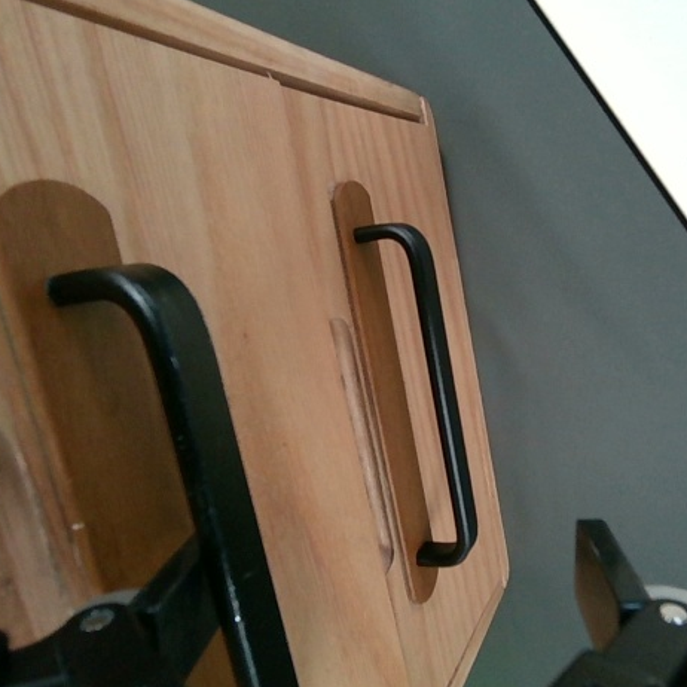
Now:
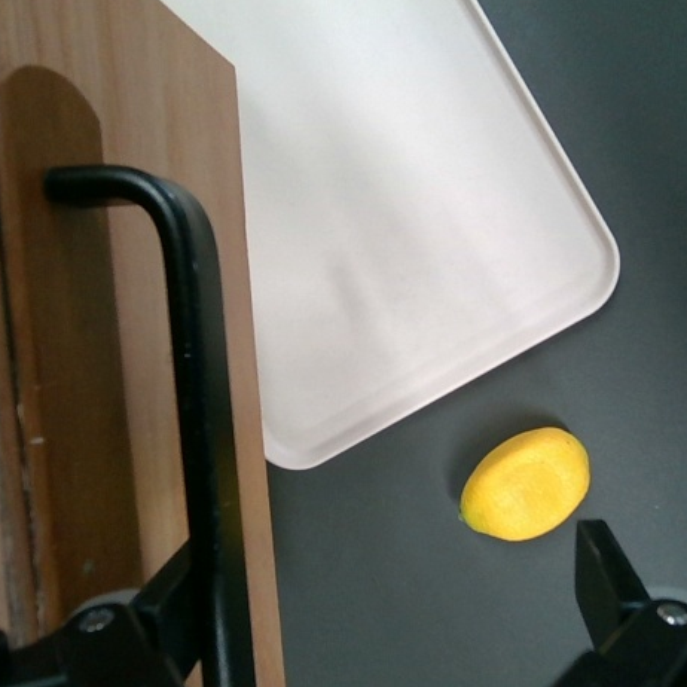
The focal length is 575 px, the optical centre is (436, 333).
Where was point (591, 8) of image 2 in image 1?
out of view
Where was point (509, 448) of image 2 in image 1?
out of view
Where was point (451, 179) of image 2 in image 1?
out of view
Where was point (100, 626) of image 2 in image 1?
on the gripper
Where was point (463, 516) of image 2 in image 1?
out of view
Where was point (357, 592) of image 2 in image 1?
out of view
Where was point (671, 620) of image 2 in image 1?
on the gripper
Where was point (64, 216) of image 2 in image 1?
moved
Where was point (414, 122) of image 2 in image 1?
out of view
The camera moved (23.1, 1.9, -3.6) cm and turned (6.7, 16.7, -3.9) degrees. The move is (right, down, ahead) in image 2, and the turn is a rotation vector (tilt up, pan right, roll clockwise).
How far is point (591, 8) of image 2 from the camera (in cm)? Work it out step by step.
Match in image 1: out of view, so can't triangulate
Depth: about 34.7 cm
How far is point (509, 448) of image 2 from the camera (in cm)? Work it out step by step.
Match in image 1: out of view, so can't triangulate
Depth: about 35.1 cm
